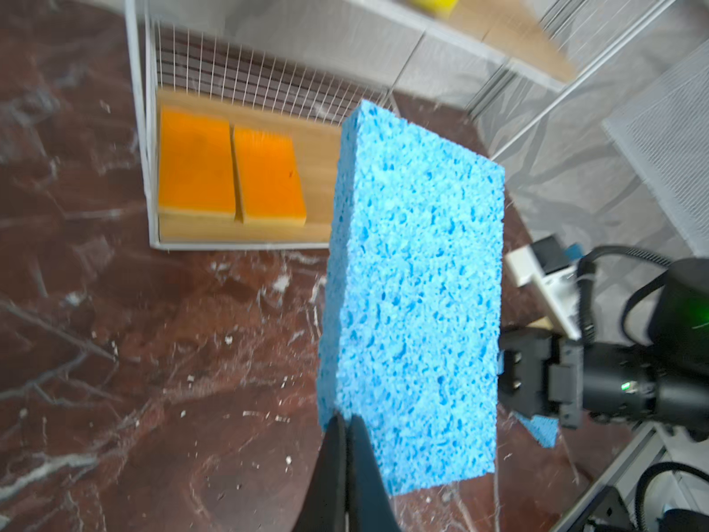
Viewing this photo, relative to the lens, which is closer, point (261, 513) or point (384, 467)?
point (384, 467)

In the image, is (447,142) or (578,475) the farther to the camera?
(578,475)

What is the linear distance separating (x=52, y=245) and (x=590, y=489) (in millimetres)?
687

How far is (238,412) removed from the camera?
0.26 m

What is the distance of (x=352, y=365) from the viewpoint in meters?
0.09

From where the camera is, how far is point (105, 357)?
234 millimetres

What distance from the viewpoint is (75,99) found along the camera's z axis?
0.995 ft

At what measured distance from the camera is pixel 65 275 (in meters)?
0.24

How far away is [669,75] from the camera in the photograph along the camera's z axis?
49.4 cm

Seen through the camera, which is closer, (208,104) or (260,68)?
(208,104)

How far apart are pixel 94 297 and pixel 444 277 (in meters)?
0.29

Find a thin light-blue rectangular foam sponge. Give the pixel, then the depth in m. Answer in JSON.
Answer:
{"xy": [411, 299], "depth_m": 0.104}

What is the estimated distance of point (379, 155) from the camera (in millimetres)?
102

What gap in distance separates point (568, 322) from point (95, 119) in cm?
49.6

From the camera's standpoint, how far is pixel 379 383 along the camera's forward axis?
3.73 inches

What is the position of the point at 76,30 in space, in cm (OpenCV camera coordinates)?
(-32.1, -25.3, 33.5)

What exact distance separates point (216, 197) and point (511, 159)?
712mm

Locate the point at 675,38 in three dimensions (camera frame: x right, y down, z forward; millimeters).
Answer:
(536, -355, 509)
